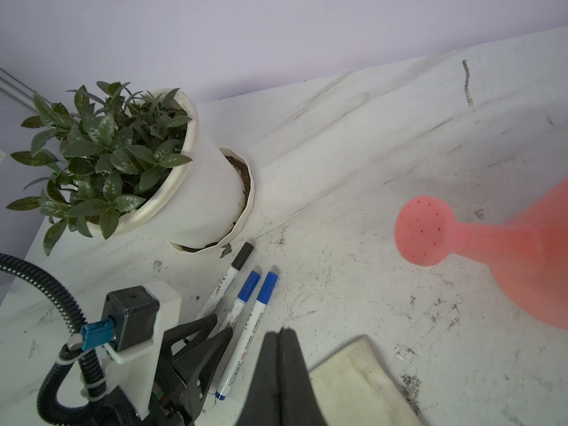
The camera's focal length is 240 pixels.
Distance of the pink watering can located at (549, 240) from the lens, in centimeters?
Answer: 14.1 cm
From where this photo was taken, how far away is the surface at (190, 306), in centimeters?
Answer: 32.5 cm
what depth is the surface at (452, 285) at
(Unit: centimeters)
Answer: 23.3 cm
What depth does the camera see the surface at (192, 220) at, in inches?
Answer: 10.7 in
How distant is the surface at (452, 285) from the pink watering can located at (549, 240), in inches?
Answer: 4.2 in
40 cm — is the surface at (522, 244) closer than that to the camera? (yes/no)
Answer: yes
